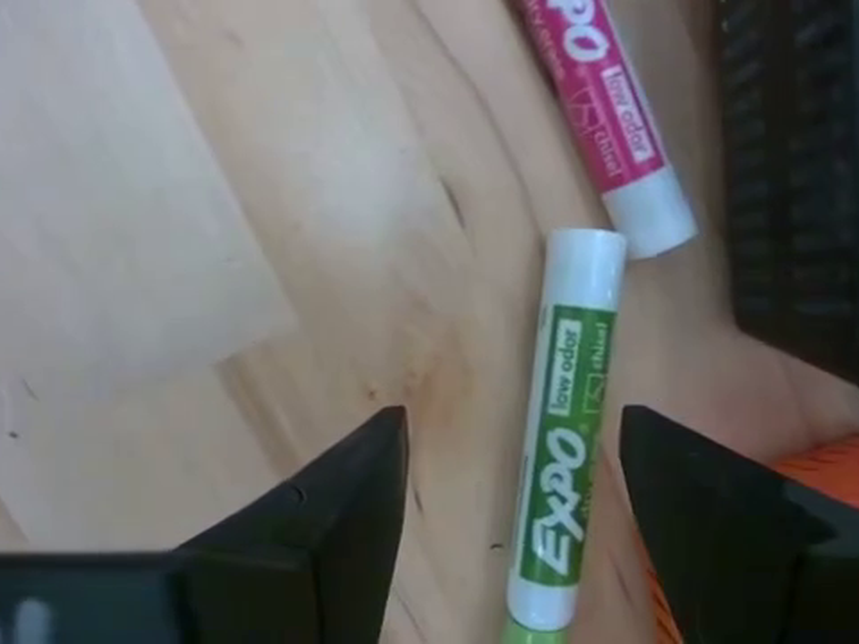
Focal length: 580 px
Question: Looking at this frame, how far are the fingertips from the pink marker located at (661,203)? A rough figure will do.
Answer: ~0.06 m

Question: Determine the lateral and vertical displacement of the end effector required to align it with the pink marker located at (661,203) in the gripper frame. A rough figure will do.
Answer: right: 0.04 m, then up: 0.04 m

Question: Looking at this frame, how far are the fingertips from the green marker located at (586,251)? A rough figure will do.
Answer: ~0.05 m

